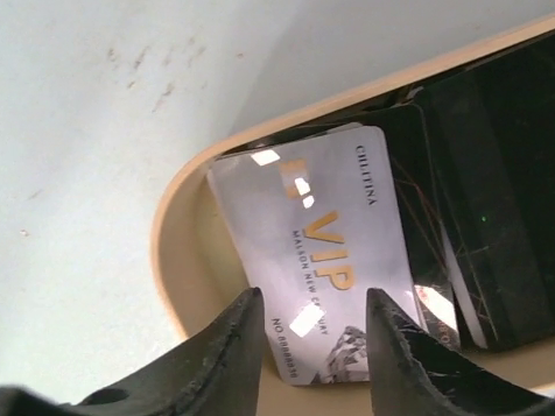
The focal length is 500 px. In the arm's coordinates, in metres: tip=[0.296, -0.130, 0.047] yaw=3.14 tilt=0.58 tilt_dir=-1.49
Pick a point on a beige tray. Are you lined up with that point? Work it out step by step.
Beige tray: pixel (321, 414)
Where the gripper would land: (316, 283)
Error right in the image ≈ 0.002 m
Error up in the image ≈ -0.046 m
Image right, in the arm's axes = (cos(yaw), sin(yaw)) = (cos(3.14), sin(3.14)) = (-1.000, 0.002)
Image up, in the arm's axes = (-sin(yaw), cos(yaw)) = (-0.002, -1.000)
Move = error right × image right + error up × image up = 0.002 × (-1.000, 0.002) + (-0.046) × (-0.002, -1.000) = (-0.002, 0.046) m
Target = tip + move = (0.296, -0.130) + (-0.002, 0.046) = (0.294, -0.084) m
Length of the move = √((-0.002)² + 0.046²) = 0.046 m
Lined up (within 0.02 m)? 0.046 ≥ 0.02, so no
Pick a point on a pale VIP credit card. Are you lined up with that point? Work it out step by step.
Pale VIP credit card: pixel (303, 192)
Where the gripper would land: (316, 283)
Error right in the image ≈ -0.003 m
Error up in the image ≈ 0.030 m
Image right, in the arm's axes = (cos(yaw), sin(yaw)) = (cos(3.14), sin(3.14)) = (-1.000, 0.002)
Image up, in the arm's axes = (-sin(yaw), cos(yaw)) = (-0.002, -1.000)
Move = error right × image right + error up × image up = -0.003 × (-1.000, 0.002) + 0.030 × (-0.002, -1.000) = (0.003, -0.030) m
Target = tip + move = (0.296, -0.130) + (0.003, -0.030) = (0.299, -0.160) m
Length of the move = √(0.003² + (-0.030)²) = 0.030 m
Lined up (within 0.02 m)? 0.030 ≥ 0.02, so no
